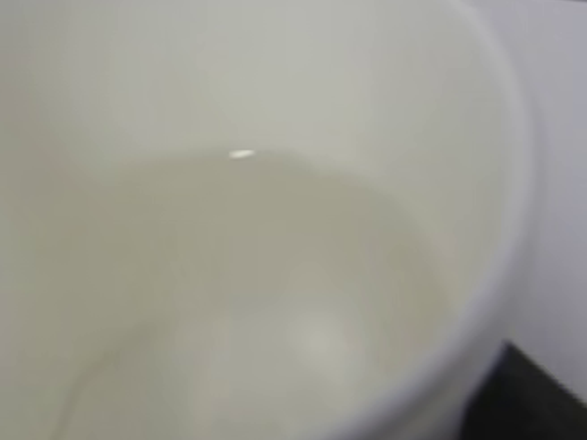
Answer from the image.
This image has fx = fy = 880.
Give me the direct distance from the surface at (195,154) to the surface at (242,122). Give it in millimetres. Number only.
10

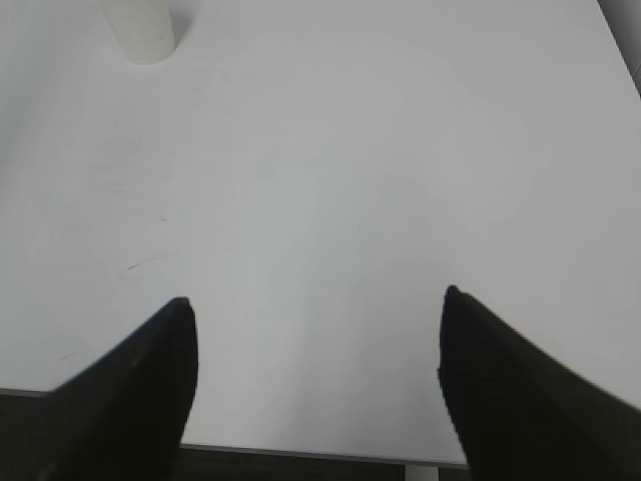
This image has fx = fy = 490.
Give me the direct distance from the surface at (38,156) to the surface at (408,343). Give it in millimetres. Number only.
352

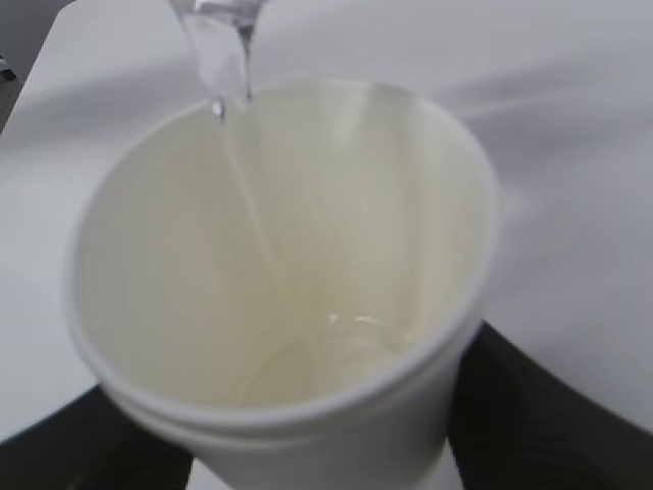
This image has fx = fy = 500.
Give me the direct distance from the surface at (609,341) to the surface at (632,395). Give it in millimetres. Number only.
22

